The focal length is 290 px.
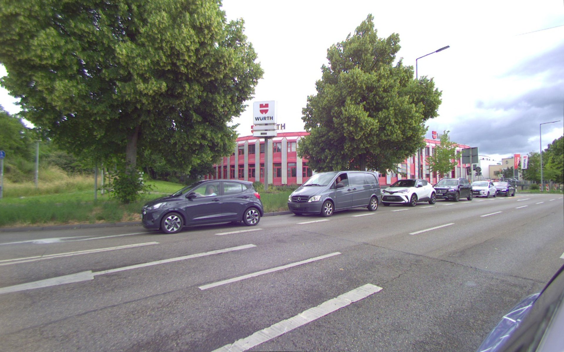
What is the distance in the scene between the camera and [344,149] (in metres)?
17.8

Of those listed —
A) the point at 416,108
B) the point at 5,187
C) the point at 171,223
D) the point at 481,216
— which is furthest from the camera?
the point at 5,187

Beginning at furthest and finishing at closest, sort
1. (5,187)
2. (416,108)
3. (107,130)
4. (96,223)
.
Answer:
(5,187)
(416,108)
(107,130)
(96,223)

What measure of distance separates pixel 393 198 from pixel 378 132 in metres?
3.92

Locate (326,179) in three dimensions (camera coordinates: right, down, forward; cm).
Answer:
(226, 32, 1378)

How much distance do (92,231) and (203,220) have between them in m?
3.37

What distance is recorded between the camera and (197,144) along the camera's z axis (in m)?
14.0

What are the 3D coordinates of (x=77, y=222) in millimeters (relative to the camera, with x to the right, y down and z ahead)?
(-6754, 1611, 9795)

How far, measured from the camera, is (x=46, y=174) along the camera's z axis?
25282mm

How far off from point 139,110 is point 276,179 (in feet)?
101

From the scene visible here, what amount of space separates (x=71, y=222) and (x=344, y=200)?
32.5 feet

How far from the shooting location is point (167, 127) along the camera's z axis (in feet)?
37.3

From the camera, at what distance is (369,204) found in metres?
13.4

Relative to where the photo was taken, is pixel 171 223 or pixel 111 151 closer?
pixel 171 223

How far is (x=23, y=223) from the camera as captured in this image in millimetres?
9297

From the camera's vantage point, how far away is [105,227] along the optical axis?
9471 millimetres

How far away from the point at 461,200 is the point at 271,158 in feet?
82.9

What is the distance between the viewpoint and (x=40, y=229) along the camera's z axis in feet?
30.0

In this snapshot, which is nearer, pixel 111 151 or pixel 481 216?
pixel 481 216

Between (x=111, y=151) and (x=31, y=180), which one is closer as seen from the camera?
(x=111, y=151)

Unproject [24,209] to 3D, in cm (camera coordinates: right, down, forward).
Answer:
(-879, 123, 1009)

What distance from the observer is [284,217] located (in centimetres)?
1116

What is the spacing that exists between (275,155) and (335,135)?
2327cm
